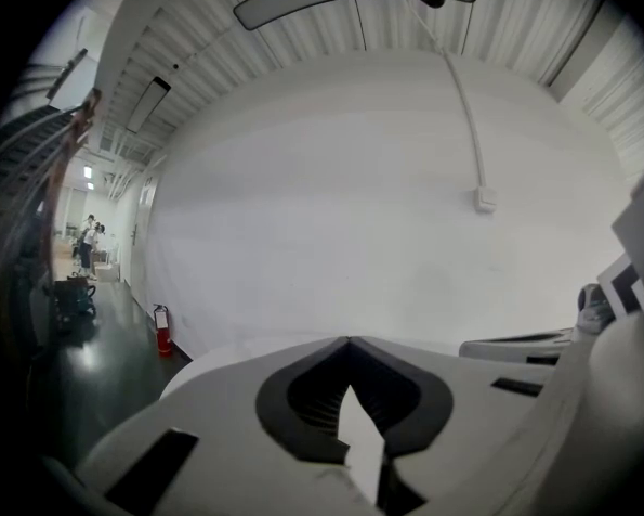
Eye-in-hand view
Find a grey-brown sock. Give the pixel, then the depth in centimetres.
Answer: I don't see the grey-brown sock anywhere in the frame.
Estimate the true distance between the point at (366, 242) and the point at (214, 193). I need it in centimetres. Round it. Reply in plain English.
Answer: Around 101 cm.
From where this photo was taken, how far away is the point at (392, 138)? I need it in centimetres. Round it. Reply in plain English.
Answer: I'd say 59 cm.
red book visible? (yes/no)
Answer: No.
